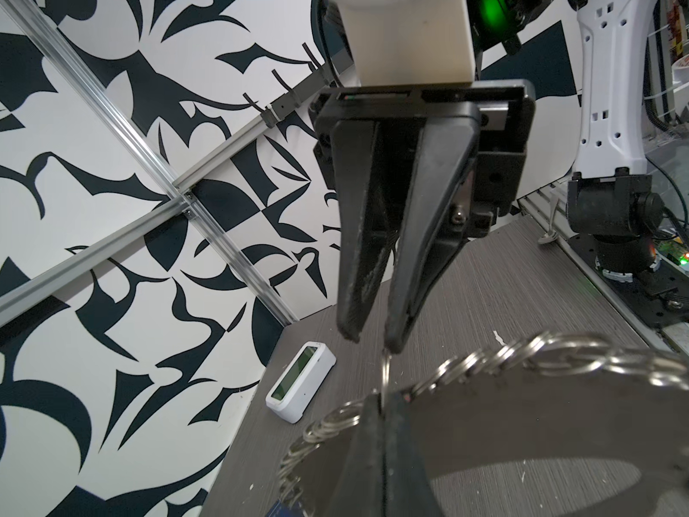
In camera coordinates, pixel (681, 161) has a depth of 431 millimeters.
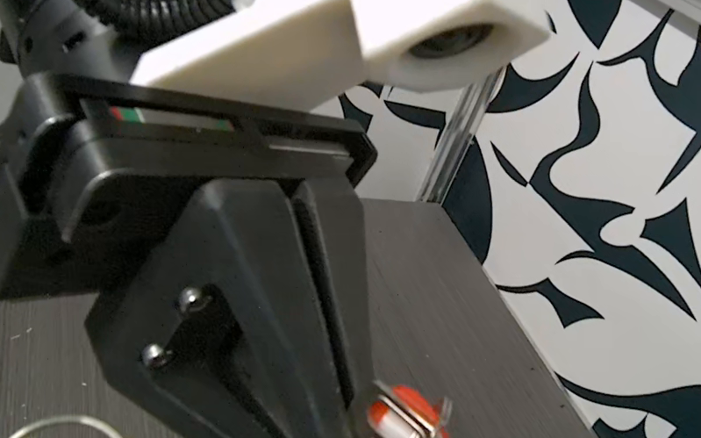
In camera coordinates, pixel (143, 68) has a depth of 142 millimeters.
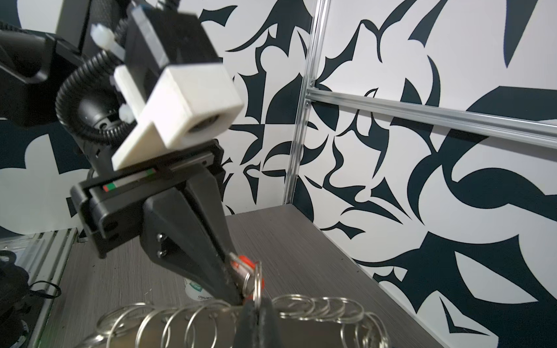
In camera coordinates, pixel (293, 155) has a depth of 883 millimeters.
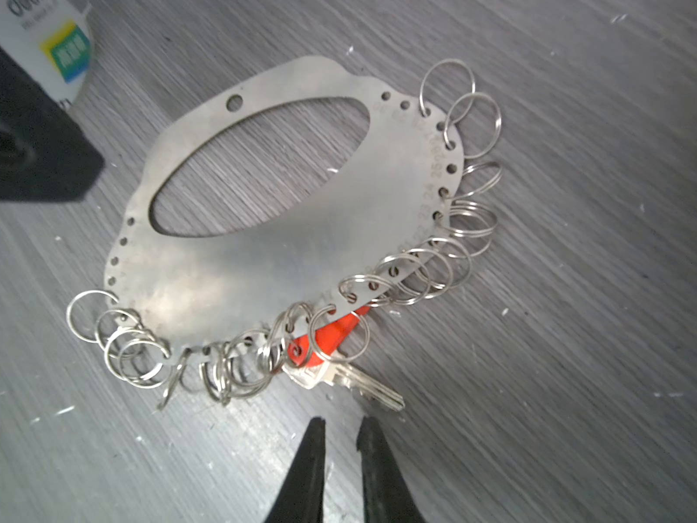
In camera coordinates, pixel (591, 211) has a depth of 115 millimeters.
